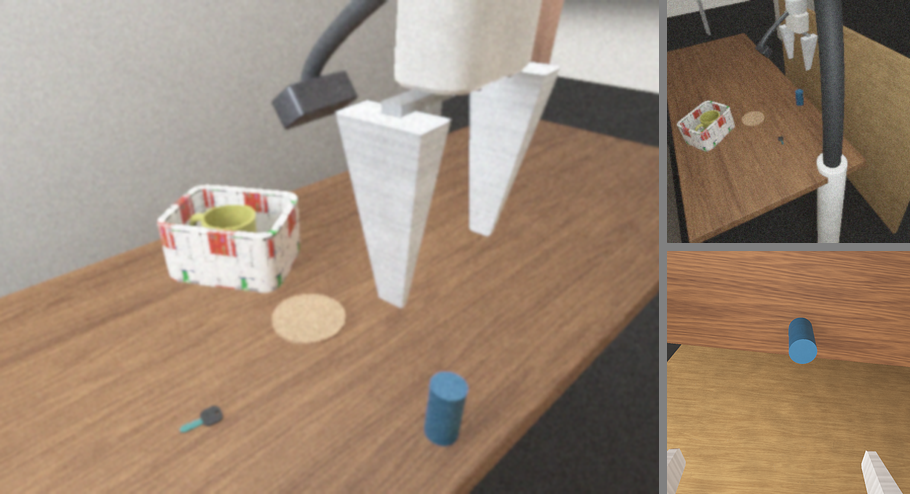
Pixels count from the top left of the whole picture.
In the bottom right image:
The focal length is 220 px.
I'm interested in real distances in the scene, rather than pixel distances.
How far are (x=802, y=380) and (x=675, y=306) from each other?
0.491 m

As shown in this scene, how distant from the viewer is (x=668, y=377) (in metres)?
0.647

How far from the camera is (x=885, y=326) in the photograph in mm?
283

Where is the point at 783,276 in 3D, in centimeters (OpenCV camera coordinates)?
(-0.5, -10.8, 24.8)

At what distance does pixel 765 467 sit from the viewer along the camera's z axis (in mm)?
454

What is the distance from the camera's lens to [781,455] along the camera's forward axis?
48.2cm

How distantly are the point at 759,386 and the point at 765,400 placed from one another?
0.064 m

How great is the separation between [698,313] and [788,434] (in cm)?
36.0

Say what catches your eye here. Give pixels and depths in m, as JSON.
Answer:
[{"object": "cylinder", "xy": [802, 341], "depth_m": 0.229}]

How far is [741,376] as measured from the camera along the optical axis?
692mm

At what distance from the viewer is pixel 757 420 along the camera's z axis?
0.555 meters

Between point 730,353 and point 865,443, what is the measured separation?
1.754ft

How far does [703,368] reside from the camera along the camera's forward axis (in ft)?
2.298

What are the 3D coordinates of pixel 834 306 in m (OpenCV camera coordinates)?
(0.056, -0.081, 0.268)

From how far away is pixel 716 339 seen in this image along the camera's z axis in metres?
0.293
